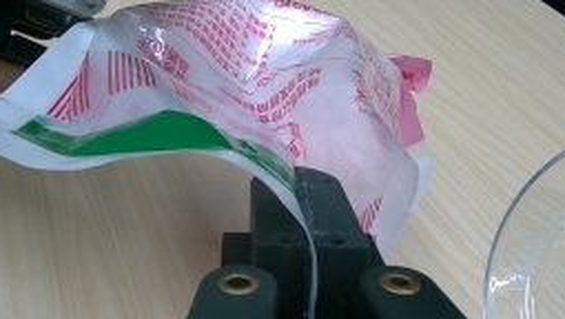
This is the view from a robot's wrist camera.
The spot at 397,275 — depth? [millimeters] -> 76 millimeters
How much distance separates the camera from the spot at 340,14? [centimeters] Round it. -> 46 centimeters
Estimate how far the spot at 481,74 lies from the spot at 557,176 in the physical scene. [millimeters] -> 328 millimeters
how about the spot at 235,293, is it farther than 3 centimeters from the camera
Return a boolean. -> true
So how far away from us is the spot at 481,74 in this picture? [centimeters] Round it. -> 44 centimeters
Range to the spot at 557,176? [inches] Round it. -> 5 inches
